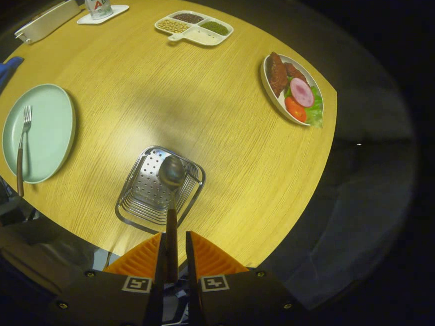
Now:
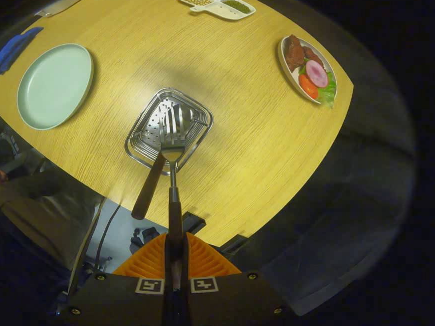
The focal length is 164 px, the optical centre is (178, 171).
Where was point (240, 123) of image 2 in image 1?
[233, 165]
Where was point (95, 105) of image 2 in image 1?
[81, 159]
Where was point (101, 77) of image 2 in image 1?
[83, 128]
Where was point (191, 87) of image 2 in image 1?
[178, 134]
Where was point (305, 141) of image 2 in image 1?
[299, 168]
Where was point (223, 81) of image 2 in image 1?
[210, 123]
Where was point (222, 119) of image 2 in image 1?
[213, 165]
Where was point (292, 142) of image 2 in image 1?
[286, 173]
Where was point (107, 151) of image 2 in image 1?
[100, 207]
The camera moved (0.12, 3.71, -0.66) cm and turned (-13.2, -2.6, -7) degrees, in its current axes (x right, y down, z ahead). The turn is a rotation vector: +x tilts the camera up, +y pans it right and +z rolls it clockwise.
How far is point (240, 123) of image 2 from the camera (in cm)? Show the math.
Same point in image 1: (233, 165)
Lens distortion: too large to triangulate
Depth by eye ≈ 26.8 cm
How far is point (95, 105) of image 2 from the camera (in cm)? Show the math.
Same point in image 1: (81, 159)
Lens distortion: too large to triangulate
Depth by eye ≈ 25.1 cm
